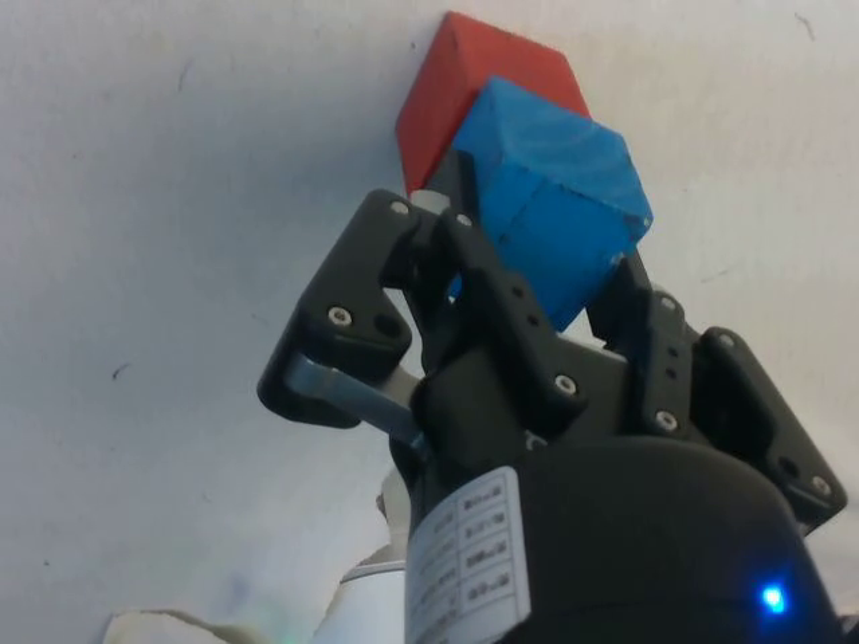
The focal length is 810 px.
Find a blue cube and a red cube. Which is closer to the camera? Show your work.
Blue cube: at (549, 201), depth ≈ 21.7 cm
Red cube: at (463, 87), depth ≈ 25.5 cm
Comparison: 21.7 < 25.5
Answer: blue cube
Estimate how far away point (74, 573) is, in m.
0.551
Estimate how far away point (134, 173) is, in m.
0.320
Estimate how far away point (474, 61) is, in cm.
26.4
